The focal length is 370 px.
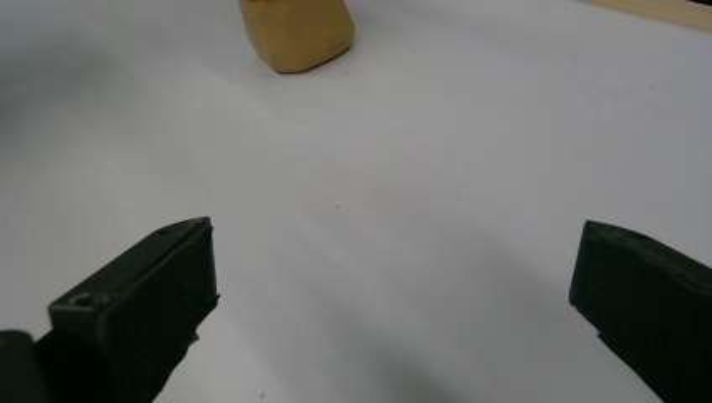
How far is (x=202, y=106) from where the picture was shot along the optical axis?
0.274 metres

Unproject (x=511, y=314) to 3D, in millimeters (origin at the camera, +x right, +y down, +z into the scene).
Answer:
(67, 49, 157)

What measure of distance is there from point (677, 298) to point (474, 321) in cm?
10.4

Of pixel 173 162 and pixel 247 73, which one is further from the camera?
pixel 247 73

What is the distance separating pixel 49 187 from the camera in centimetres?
24.0

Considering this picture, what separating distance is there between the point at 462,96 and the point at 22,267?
11.21 inches

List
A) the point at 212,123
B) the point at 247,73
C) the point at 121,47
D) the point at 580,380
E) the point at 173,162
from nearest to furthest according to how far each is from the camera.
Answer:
the point at 580,380 < the point at 173,162 < the point at 212,123 < the point at 247,73 < the point at 121,47

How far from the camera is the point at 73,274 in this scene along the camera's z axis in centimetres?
19.6

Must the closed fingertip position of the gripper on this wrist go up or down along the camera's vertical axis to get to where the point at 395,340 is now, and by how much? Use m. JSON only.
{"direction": "down", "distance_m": 0.053}

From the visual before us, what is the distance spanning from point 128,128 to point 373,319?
23.1 cm

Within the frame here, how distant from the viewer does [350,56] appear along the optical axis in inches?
11.56

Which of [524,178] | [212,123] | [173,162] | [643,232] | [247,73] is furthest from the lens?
[247,73]

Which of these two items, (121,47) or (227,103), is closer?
(227,103)

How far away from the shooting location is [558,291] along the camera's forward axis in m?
0.161

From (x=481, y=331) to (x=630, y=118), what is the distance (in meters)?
0.165

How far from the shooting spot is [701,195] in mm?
180

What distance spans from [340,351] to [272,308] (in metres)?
0.039

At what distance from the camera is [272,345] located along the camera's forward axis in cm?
16.2

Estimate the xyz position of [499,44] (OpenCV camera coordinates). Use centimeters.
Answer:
(11.1, -12.1, 28.1)

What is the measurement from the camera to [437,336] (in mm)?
156

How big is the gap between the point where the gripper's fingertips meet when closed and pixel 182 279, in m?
0.060

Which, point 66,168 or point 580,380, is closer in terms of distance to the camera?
point 580,380

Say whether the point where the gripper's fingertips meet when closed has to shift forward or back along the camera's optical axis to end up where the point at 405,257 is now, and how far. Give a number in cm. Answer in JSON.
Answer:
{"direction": "forward", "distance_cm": 6.8}

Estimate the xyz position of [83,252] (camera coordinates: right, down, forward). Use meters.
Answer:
(-0.154, 0.029, 0.204)

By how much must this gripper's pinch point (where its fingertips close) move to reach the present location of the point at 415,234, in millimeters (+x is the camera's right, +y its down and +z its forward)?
(22, 10, 75)

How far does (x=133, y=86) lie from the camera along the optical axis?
30.2cm

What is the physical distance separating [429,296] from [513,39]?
224 mm
